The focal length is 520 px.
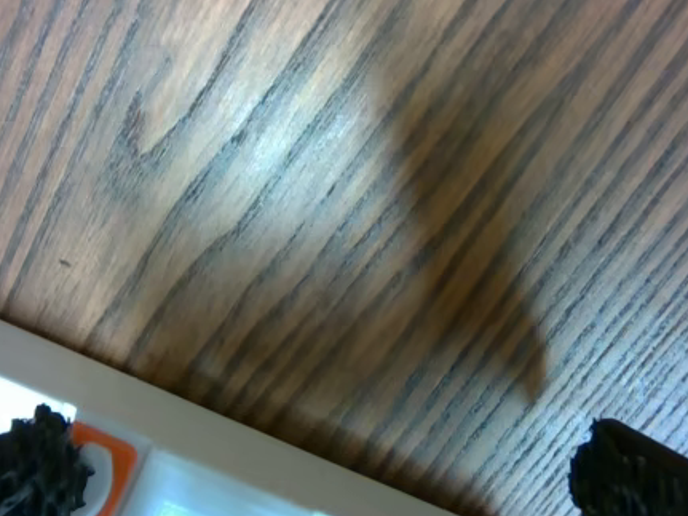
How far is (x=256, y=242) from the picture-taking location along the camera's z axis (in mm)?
109

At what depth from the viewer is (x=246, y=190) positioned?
0.349ft

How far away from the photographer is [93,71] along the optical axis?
10.3 cm

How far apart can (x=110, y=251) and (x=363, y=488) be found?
0.246 feet

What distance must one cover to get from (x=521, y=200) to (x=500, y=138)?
0.042ft

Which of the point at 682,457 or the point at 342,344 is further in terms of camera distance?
the point at 342,344

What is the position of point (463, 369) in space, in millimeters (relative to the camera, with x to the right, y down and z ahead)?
(26, 24, 112)

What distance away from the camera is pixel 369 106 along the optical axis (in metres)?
0.100

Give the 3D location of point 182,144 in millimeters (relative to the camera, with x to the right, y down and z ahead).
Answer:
(-33, -23, 105)

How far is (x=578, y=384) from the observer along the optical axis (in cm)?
11.0

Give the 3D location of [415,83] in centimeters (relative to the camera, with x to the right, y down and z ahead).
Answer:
(1.4, -3.3, 9.8)

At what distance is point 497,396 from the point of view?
113mm

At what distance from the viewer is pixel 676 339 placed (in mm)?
106

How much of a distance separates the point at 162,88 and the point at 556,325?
9.4 cm

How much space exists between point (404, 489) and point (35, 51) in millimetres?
123

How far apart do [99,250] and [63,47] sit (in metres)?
0.042

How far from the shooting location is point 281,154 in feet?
0.341

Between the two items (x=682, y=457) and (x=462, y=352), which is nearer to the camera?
(x=682, y=457)

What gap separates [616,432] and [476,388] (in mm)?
31

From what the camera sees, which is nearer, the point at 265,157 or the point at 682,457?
the point at 682,457

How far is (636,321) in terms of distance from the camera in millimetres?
106
